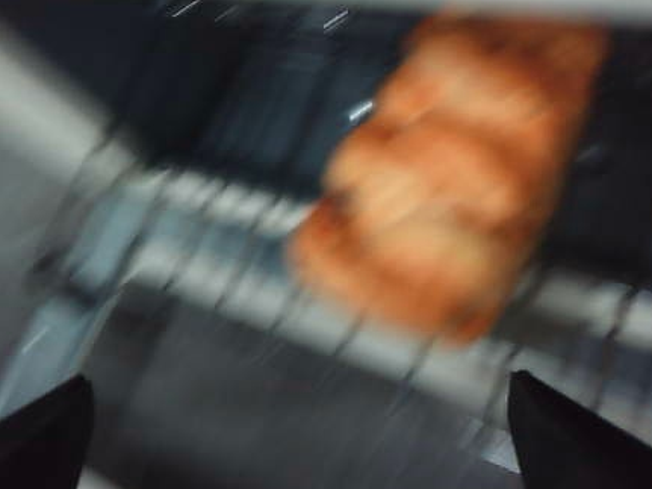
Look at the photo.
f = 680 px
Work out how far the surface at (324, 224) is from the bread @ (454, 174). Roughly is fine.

It's about 4 centimeters.

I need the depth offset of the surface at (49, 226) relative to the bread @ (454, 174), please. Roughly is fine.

Approximately 22 centimeters.

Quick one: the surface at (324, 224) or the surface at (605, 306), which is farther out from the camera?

I'd go with the surface at (605, 306).

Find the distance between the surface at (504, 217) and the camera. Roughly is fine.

Around 16 centimeters.

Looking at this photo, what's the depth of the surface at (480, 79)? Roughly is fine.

About 17 centimeters.

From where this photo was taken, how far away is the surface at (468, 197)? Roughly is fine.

16 centimeters, roughly.

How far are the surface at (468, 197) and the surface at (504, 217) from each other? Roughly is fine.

They're about 1 centimeter apart.

